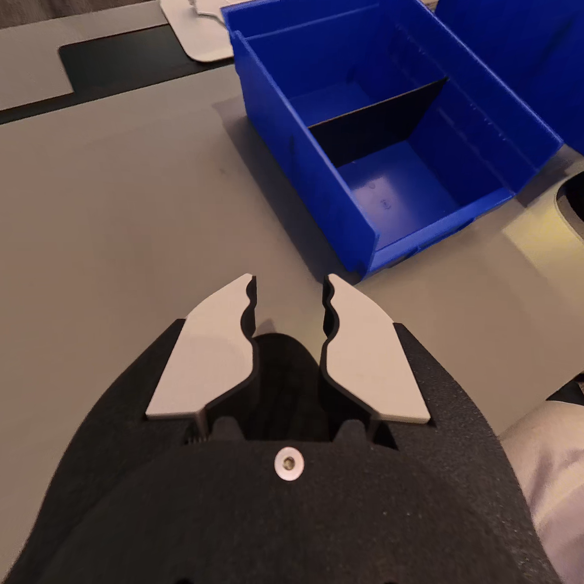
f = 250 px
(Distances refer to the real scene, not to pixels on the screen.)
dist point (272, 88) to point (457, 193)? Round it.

Approx. 26 centimeters

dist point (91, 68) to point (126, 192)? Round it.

Approx. 22 centimeters

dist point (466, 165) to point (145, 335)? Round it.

Approx. 41 centimeters

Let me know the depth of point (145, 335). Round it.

Approx. 24 centimeters

